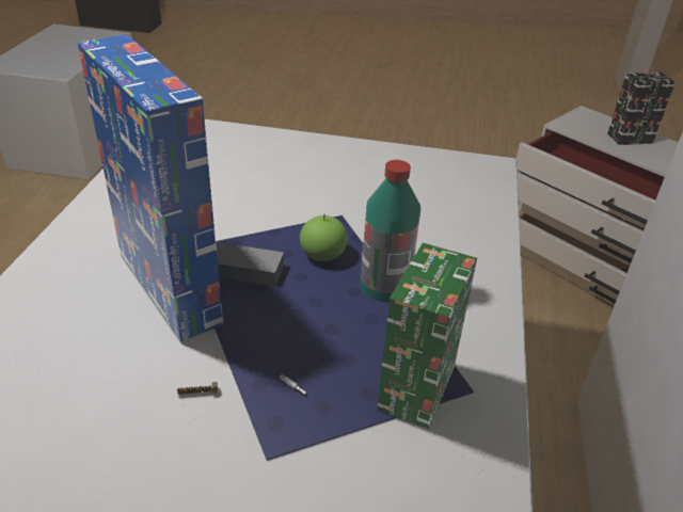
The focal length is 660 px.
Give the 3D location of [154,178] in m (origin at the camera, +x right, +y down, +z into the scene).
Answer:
(-0.185, -0.076, 0.654)

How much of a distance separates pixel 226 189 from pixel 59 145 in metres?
1.310

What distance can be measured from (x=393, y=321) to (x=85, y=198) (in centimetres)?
61.2

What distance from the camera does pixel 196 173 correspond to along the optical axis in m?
0.672

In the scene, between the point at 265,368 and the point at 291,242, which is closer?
the point at 265,368

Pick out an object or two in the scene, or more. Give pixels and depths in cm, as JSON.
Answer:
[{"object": "block", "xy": [249, 264], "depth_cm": 87.2}, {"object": "bolt", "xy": [199, 389], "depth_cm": 72.3}, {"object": "box", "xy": [156, 179], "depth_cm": 64.9}, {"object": "bottle", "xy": [390, 233], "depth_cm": 79.2}]

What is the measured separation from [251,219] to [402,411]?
0.423m

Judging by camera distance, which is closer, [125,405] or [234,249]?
[125,405]

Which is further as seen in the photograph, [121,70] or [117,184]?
[117,184]

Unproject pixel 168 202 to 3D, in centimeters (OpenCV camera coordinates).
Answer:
(-17.6, -5.5, 67.1)

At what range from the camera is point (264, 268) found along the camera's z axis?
867mm

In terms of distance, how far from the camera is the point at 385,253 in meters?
0.811

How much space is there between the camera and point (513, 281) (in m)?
0.909

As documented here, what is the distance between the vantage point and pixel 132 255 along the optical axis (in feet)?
2.781

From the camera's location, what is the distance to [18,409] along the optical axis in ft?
2.304

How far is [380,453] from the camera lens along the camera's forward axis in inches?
26.64

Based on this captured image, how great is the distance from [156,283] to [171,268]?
0.083 m

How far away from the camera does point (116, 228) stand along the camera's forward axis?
0.876m
